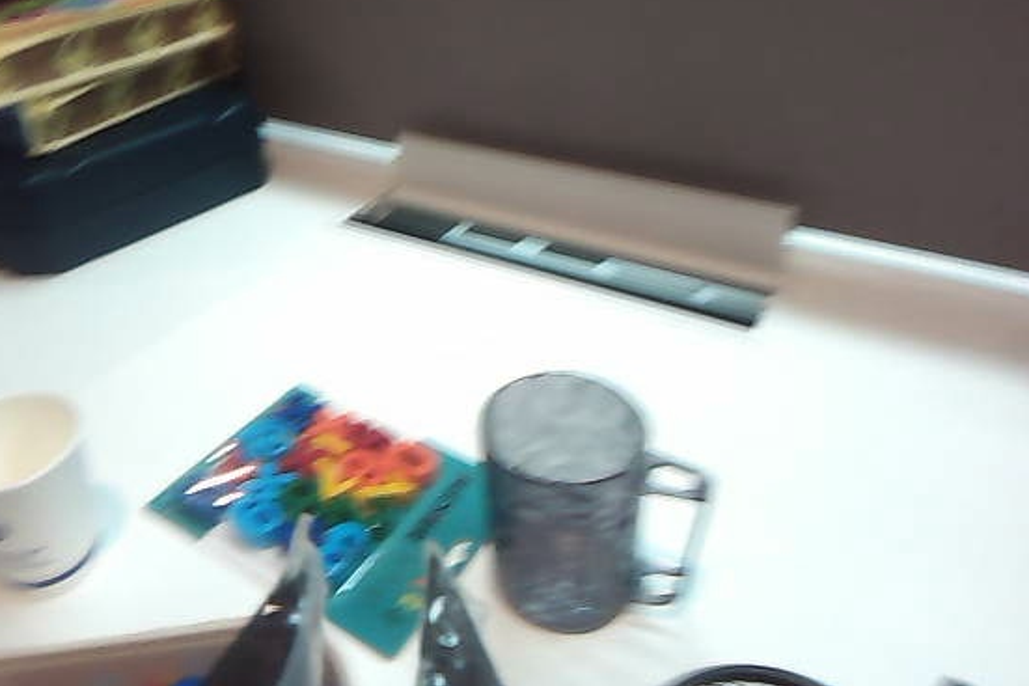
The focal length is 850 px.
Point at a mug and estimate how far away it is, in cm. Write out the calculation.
Pixel: (571, 465)
Edges: (587, 376), (611, 620)
Apparent size = sqrt((611 - 587)^2 + (620 - 376)^2) = 245 px
Physical size: about 11.2 cm
Depth = focal length * physical size / apparent size = 850 * 11.2 / 245 = 38.9 cm
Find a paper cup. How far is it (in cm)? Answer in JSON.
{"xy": [8, 465], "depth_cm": 44.9}
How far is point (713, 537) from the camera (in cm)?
44.6
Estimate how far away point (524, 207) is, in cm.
77.4
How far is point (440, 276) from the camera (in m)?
0.691
